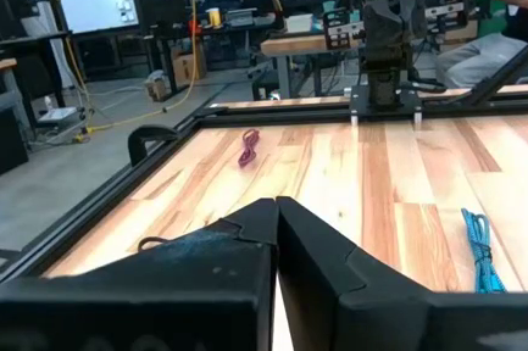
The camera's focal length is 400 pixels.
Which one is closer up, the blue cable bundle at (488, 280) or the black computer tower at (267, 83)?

the blue cable bundle

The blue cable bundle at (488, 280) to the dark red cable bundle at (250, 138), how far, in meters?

about 0.462 metres

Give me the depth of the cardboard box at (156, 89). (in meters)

about 4.760 metres

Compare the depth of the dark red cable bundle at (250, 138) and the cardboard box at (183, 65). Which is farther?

the cardboard box

